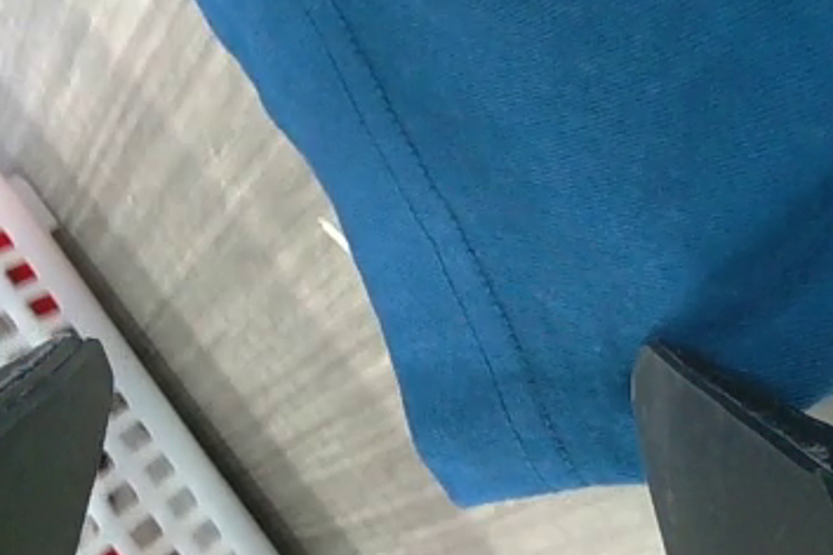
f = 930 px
* **the blue fabric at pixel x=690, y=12 left or right of hand:** Right
* **forward distance from the fingertips along the gripper's axis to the blue fabric:** 17mm
